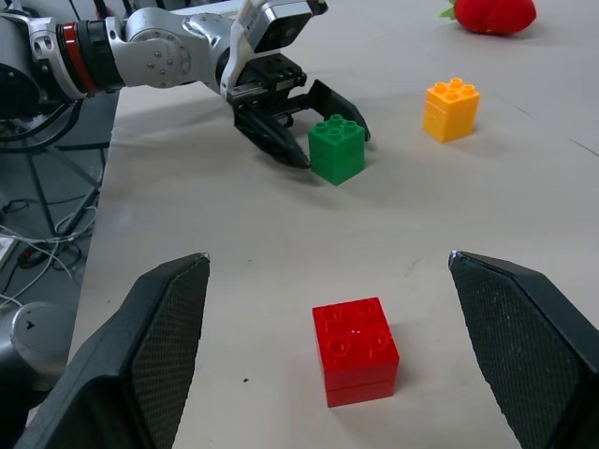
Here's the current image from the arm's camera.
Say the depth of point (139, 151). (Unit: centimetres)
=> ~35.5 centimetres.
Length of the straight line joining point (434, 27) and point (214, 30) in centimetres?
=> ~36.0 centimetres.
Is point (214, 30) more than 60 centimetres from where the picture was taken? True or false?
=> False.
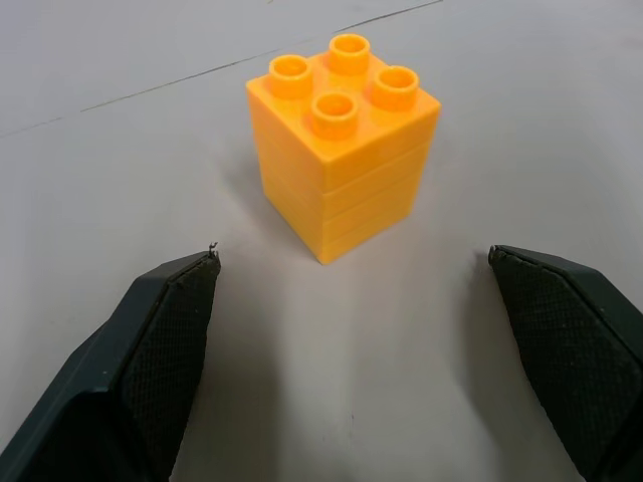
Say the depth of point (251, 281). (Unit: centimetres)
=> ~10.4 centimetres.
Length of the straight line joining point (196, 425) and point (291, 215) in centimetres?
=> ~5.4 centimetres.
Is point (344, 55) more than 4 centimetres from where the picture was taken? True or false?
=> True.
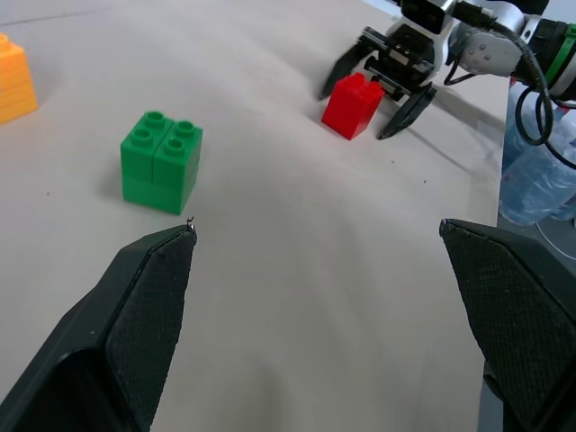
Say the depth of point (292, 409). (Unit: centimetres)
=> ~14.5 centimetres.
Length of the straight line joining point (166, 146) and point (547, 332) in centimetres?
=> ~15.9 centimetres.
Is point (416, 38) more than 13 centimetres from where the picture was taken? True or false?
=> True.
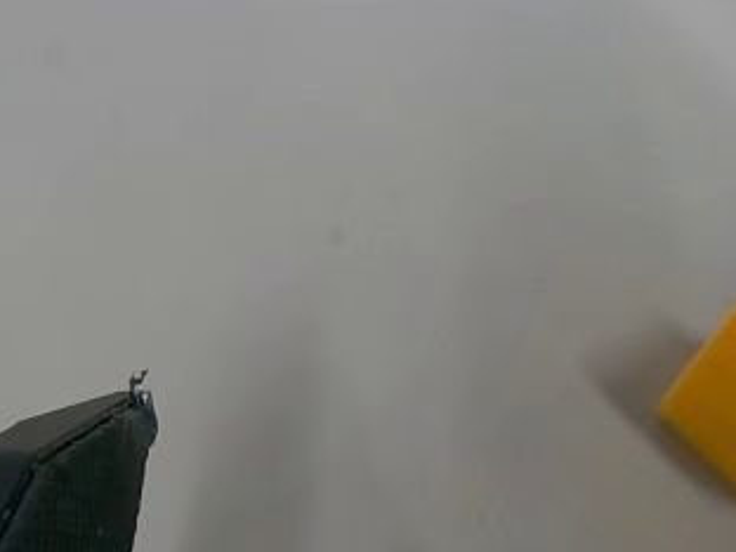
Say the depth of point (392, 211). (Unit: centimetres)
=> ~21.5 centimetres.
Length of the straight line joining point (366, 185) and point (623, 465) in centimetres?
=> ~8.8 centimetres.
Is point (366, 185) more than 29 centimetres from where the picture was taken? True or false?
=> False.
